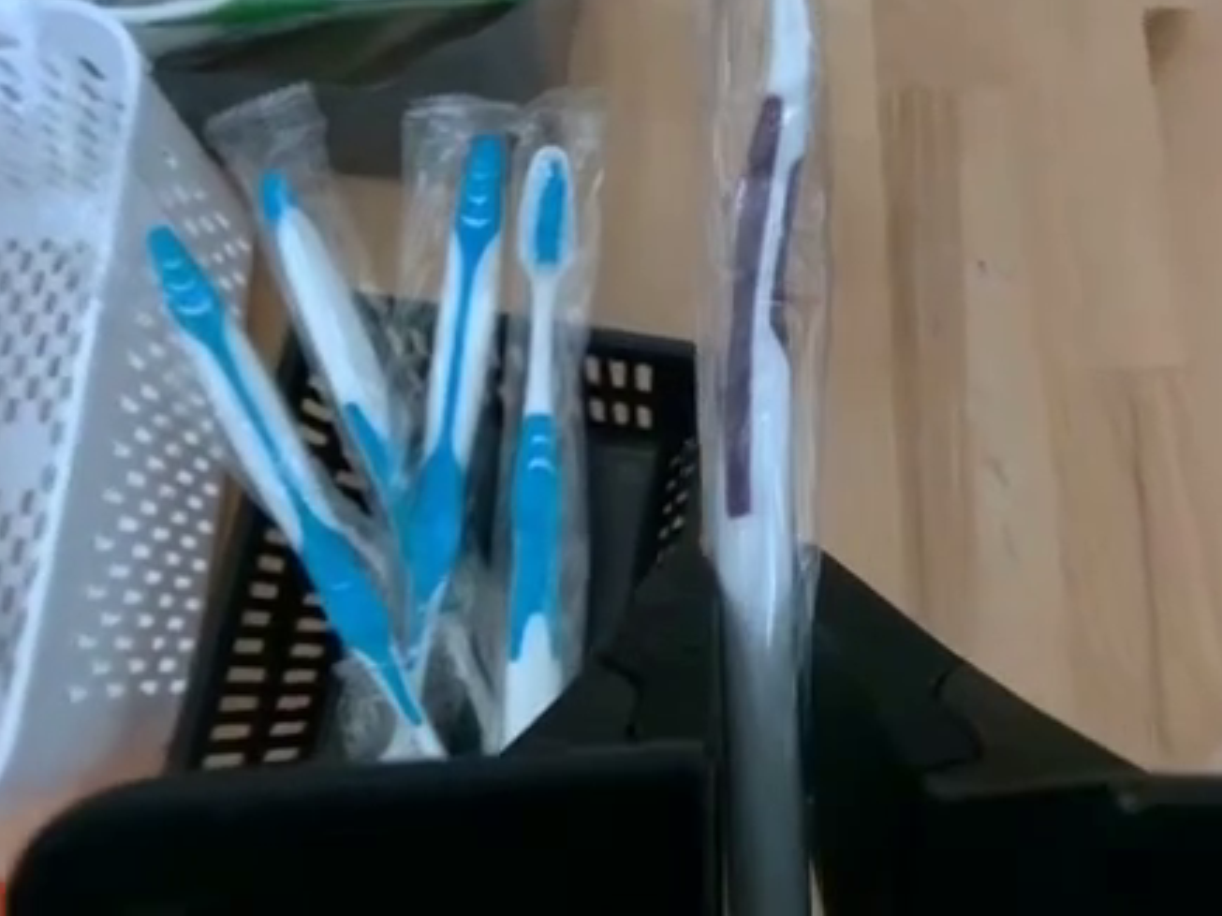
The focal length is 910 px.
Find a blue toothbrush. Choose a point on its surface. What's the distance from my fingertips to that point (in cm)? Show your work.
Where the fingertips would meet: at (749, 578), depth ≈ 11.0 cm
Blue toothbrush: at (473, 265), depth ≈ 22.1 cm
Forward = object depth − fingertip depth = 22.1 − 11.0 = 11.1 cm
Right of the fingertips ≈ -5.7 cm
Down from the fingertips ≈ -5.6 cm
Distance = √(forward² + right² + down²) = √(11.1² + (-5.7)² + (-5.6)²) = 13.7 cm
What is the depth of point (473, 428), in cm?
22.6
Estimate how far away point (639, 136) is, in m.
0.304
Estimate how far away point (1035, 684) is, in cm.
25.7
